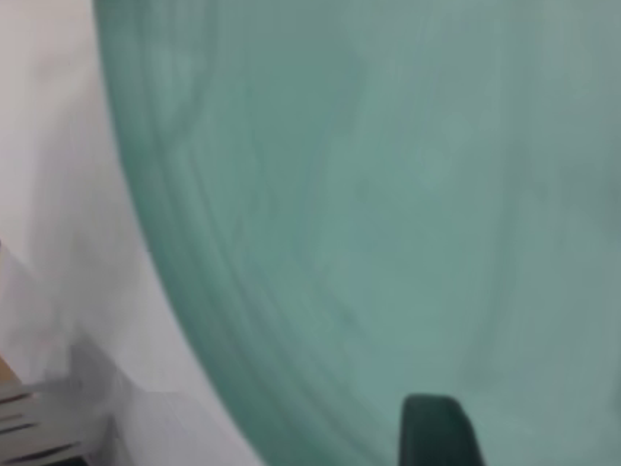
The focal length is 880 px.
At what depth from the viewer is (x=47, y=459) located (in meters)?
0.57

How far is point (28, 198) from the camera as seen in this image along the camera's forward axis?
572 millimetres

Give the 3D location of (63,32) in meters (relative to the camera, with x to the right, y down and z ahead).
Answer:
(-0.146, -0.119, 0.517)

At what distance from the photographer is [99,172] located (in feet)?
1.64

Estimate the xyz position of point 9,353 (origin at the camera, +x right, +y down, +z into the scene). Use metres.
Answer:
(-0.215, 0.086, 0.622)

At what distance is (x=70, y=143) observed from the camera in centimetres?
52.3

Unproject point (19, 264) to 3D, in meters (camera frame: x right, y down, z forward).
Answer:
(-0.199, 0.022, 0.598)

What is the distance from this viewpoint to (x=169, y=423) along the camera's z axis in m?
0.47

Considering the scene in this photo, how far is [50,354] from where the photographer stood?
1.874 feet

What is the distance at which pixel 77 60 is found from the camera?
50.7 centimetres

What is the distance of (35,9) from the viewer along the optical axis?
0.54 metres

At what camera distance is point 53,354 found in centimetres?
56.7
